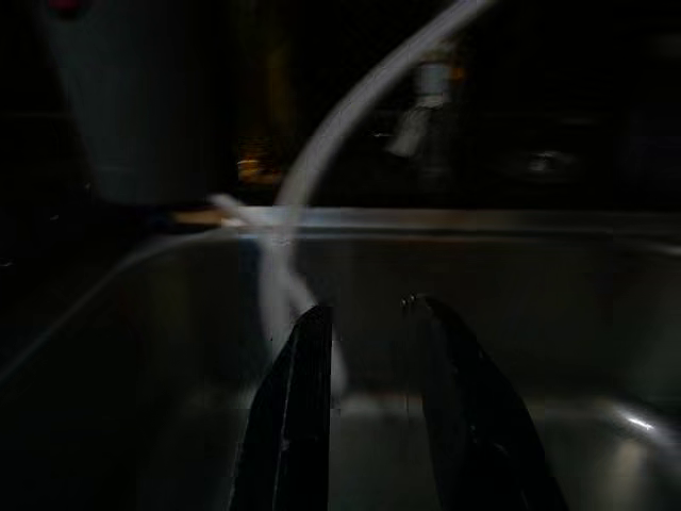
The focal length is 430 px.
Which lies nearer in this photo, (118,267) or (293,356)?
(293,356)

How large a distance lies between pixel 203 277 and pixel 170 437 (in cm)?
13.9

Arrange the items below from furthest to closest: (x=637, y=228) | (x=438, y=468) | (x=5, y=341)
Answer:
(x=637, y=228) → (x=5, y=341) → (x=438, y=468)

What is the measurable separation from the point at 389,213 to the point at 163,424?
26.4cm

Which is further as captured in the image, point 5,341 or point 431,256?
point 431,256

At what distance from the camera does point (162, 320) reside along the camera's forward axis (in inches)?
13.47

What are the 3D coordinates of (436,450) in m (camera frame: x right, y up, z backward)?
(0.018, -0.038, -0.078)

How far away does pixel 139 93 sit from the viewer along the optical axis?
308 millimetres

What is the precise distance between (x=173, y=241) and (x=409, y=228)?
0.199 meters

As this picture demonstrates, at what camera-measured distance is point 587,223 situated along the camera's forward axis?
35.5cm

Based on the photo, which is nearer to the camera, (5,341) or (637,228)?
(5,341)

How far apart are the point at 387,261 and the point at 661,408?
0.265 meters

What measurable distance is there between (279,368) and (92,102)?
1.055 feet

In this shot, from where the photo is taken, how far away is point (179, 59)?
1.013ft

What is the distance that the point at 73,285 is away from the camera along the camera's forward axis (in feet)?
0.902

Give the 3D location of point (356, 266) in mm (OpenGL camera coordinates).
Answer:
(15, -20, -367)

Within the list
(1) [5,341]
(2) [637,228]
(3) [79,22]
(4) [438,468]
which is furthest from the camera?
(2) [637,228]

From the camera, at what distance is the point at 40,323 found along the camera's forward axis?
0.245m

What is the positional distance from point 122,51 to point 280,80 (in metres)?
0.118

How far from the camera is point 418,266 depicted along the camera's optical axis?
0.363 meters

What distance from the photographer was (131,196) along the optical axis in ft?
1.124

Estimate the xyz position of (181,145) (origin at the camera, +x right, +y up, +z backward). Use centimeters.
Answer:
(-12.4, 7.6, -33.4)

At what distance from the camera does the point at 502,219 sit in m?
0.361
